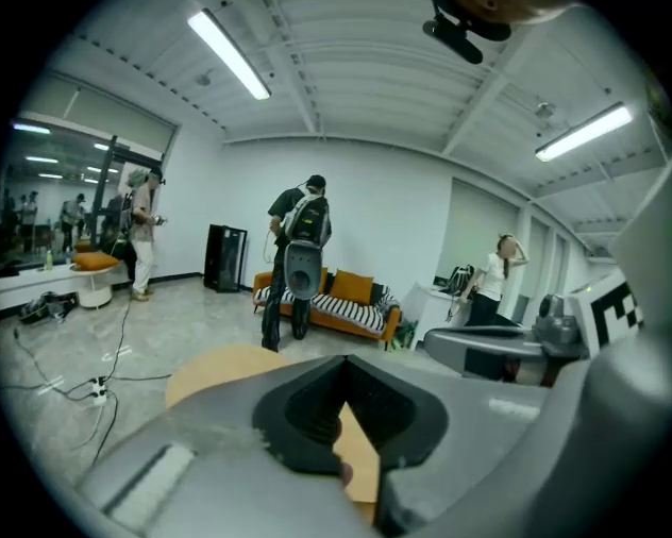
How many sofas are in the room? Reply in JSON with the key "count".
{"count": 1}
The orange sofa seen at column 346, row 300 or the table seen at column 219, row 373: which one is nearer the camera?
The table.
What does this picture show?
It shows a bright white room with a few people standing in it, seen through a fisheye camera above a gripper.
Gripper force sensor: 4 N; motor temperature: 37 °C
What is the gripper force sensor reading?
4 N
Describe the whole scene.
A wide fisheye view looks across a white-walled room with a pale, shiny floor and long ceiling lights. People are standing around the room, one of them wearing a backpack, and there is a sofa against the back wall. Dark gripper jaws and grey parts fill the bottom of the view, and cables run across the floor on the left.
